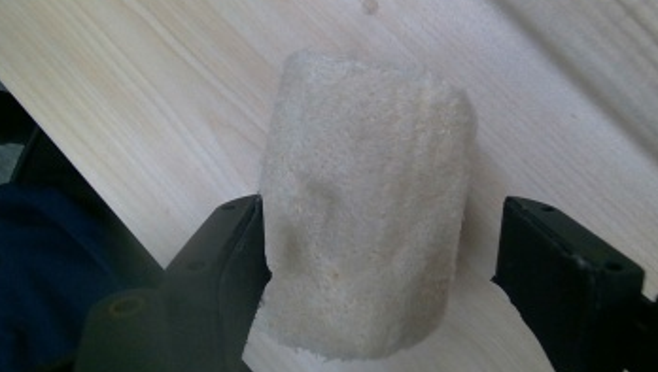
How far back from the lens is the pale loofah sponge seen at (367, 206)? Use inches.
The depth is 4.0 inches.
checking depth order, the surface at (432, 216) or the surface at (416, 12) nearer the camera?
That would be the surface at (432, 216).
Determine whether the surface at (643, 144) or the surface at (526, 218) is closer to the camera.
The surface at (526, 218) is closer to the camera.
